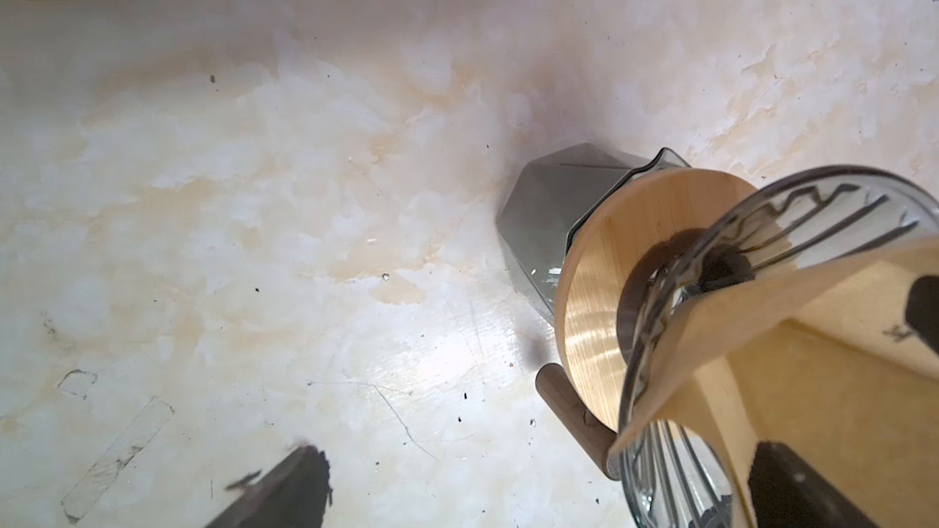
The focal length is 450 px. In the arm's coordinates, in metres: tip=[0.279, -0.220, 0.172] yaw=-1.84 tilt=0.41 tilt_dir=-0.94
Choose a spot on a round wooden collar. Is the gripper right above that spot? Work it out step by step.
Round wooden collar: pixel (652, 217)
Where the gripper would land: (452, 273)
Offset right in the picture ≈ 0.060 m
Offset up in the picture ≈ 0.042 m
Picture right, in the arm's axes = (cos(yaw), sin(yaw)) = (cos(-1.84), sin(-1.84)) = (-0.266, -0.964)
Picture up, in the arm's axes = (-sin(yaw), cos(yaw)) = (0.964, -0.266)
Move = offset right · picture right + offset up · picture up = 0.060 · (-0.266, -0.964) + 0.042 · (0.964, -0.266) = (0.025, -0.069) m
Target = tip + move = (0.279, -0.220) + (0.025, -0.069) = (0.304, -0.289) m
Distance to move = √(0.025² + (-0.069)²) = 0.073 m
Lined up (within 0.02 m)? 0.073 ≥ 0.02, so no
